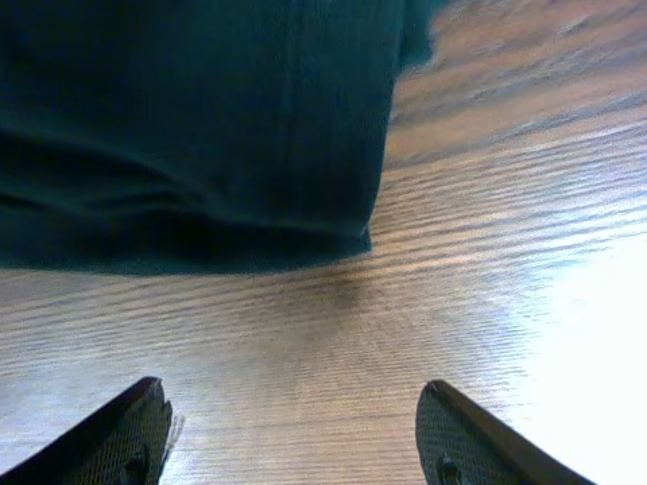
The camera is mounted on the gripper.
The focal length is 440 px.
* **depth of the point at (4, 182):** 128 mm
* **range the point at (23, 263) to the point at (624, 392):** 186 mm
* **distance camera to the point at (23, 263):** 139 mm
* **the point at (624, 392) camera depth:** 125 mm
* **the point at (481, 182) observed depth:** 116 mm
